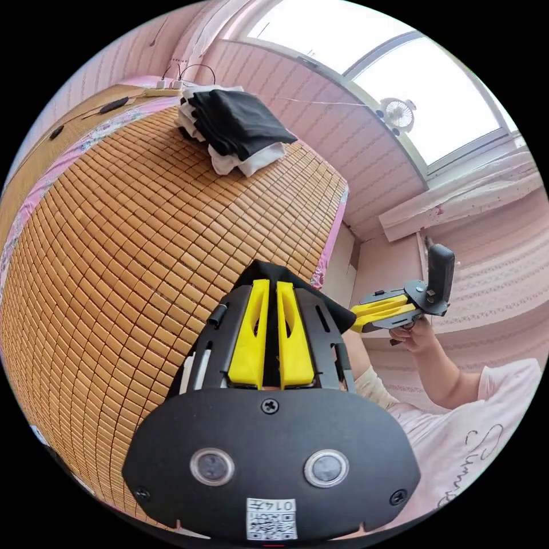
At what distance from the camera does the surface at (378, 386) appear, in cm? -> 35.2 cm
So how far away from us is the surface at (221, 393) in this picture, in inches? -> 1.9 in
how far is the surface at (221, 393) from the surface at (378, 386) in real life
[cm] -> 51.2 cm
